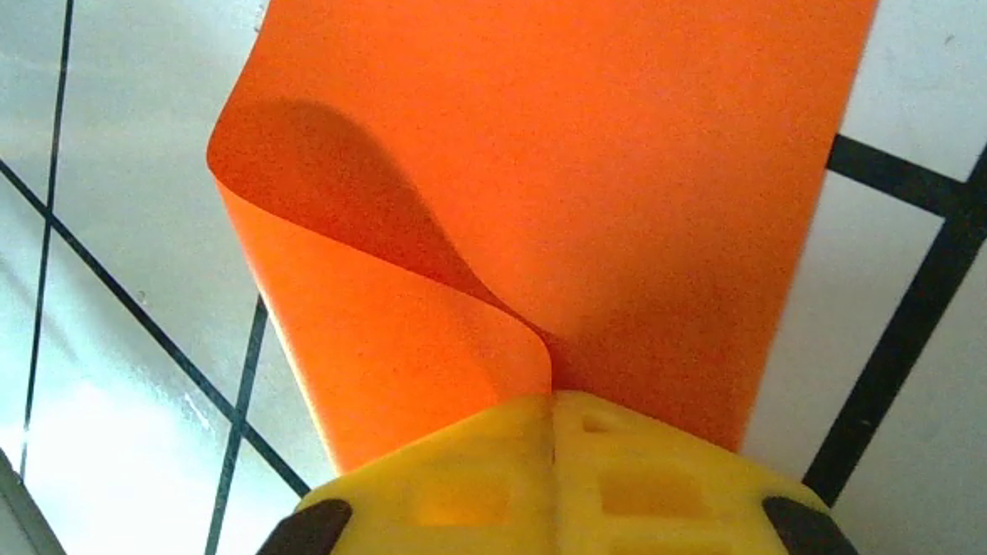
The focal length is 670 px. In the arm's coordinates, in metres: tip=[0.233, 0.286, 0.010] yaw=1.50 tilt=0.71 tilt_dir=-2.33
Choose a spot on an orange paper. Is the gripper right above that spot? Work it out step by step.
Orange paper: at (532, 116)
Going straight down, the gripper lands at: (560, 423)
Gap right in the picture ≈ -0.003 m
Gap up in the picture ≈ 0.044 m
Picture right, in the arm's axes = (cos(yaw), sin(yaw)) = (cos(1.50), sin(1.50)) = (0.071, 0.997)
Picture up, in the arm's axes = (-sin(yaw), cos(yaw)) = (-0.997, 0.071)
Move = gap right · picture right + gap up · picture up = -0.003 · (0.071, 0.997) + 0.044 · (-0.997, 0.071) = (-0.044, 0.000) m
Target = tip + move = (0.233, 0.286) + (-0.044, 0.000) = (0.189, 0.286) m
Length of the move = √((-0.044)² + 0.000²) = 0.044 m
Lined up (within 0.02 m)? 0.044 ≥ 0.02, so no
